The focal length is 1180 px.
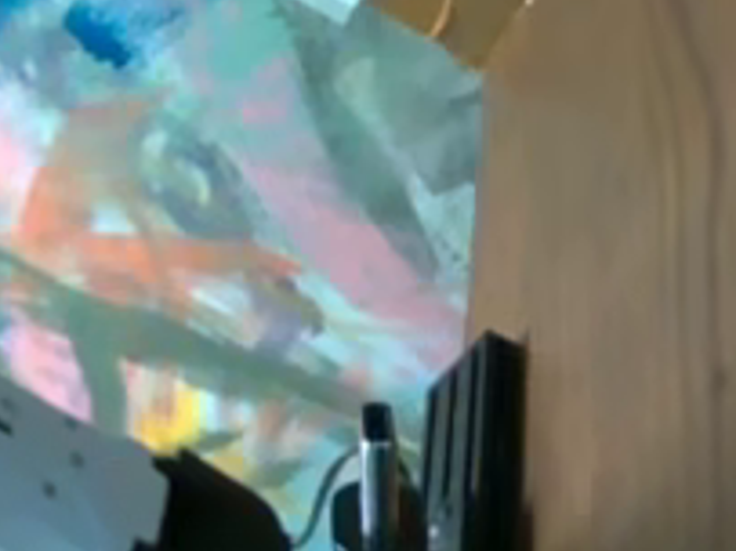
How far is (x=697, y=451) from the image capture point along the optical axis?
42.8cm

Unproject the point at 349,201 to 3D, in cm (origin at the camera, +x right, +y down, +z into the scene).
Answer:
(-1.6, -6.5, 104.1)

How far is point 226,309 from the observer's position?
45.32 inches

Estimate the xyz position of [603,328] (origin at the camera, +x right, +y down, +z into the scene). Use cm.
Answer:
(10.7, 2.4, 53.8)

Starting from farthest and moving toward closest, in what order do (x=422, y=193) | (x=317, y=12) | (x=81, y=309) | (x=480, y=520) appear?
(x=81, y=309) → (x=422, y=193) → (x=317, y=12) → (x=480, y=520)

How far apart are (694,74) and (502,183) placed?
198 mm

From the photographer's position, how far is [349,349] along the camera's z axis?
1.16 meters

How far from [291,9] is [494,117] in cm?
20.2

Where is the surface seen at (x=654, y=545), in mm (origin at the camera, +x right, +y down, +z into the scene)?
(104, 98, 427)

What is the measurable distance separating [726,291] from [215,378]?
0.83 metres

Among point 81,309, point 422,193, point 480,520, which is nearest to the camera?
point 480,520

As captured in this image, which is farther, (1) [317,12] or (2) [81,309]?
(2) [81,309]

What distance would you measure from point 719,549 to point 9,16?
755 mm

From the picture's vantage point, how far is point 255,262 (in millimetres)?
1105

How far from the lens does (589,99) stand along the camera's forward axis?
674mm

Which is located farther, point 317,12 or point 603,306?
point 317,12

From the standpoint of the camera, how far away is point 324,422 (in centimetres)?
124.2

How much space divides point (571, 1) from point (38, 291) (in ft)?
2.08

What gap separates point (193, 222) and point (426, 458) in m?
0.53

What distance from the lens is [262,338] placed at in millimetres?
1173

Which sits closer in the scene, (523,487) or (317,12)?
(523,487)

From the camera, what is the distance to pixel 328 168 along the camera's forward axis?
101.9cm

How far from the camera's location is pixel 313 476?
4.295 feet
